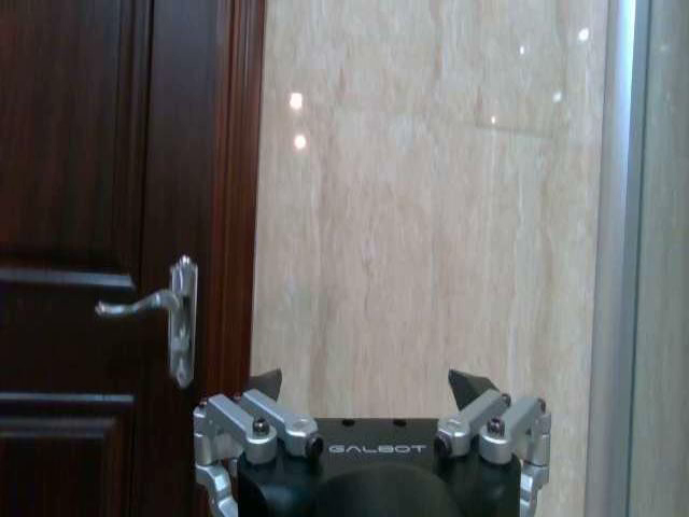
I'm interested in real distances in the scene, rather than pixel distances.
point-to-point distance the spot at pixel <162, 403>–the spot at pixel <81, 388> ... 11.5 cm
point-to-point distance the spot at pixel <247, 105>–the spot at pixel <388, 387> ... 33.3 cm
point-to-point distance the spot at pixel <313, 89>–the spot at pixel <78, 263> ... 39.8 cm
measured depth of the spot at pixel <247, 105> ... 43.9 cm
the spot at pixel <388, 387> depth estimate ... 48.1 cm
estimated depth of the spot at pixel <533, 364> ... 50.8 cm
